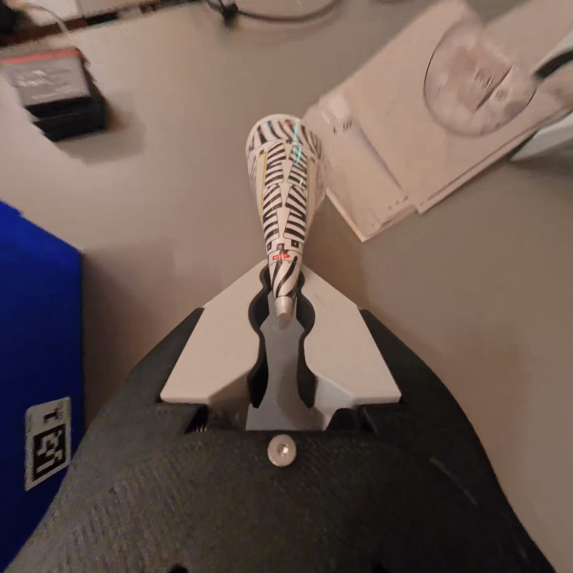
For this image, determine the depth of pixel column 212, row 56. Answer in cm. 24.1 cm
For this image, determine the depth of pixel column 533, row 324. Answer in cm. 19.2 cm
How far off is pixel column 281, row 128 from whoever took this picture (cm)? 13.0 cm
